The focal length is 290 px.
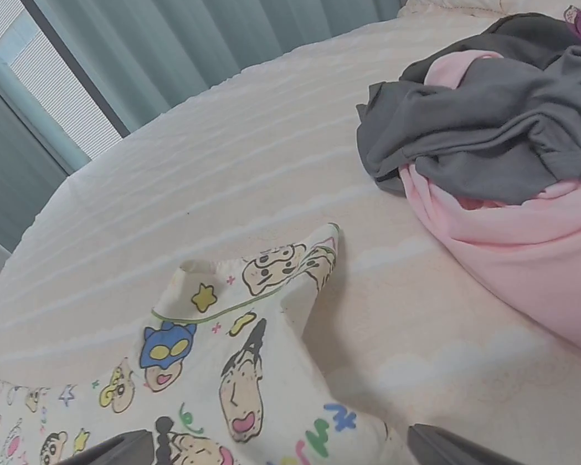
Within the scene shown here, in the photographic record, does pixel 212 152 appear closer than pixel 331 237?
No

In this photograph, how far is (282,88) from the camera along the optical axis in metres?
0.56

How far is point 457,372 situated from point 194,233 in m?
0.26

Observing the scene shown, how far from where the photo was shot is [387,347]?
13.6 centimetres

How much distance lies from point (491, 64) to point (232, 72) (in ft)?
4.21

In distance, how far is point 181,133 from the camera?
61.9 cm

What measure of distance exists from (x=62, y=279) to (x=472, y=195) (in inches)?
20.18

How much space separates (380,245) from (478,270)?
7.0 centimetres

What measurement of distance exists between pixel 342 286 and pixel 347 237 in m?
0.04

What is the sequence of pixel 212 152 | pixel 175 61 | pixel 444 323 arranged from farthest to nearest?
pixel 175 61 > pixel 212 152 > pixel 444 323

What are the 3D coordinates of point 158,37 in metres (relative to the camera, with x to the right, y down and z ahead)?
(-0.555, -0.880, 1.092)

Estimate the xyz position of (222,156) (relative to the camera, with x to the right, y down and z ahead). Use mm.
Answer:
(-96, -111, 410)

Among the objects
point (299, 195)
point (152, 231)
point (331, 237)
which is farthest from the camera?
point (152, 231)

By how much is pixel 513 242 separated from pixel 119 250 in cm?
39.3

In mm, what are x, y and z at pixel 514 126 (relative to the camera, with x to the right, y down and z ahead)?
(122, -63, 134)

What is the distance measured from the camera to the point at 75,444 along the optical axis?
0.459ft

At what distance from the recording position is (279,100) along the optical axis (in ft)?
1.66

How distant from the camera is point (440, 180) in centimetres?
16.2

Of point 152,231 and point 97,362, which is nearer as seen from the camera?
point 97,362

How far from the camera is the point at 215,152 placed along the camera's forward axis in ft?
1.44

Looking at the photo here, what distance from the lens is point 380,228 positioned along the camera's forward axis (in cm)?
19.8

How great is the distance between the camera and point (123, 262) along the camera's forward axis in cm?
31.1

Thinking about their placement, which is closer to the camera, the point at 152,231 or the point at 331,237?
the point at 331,237
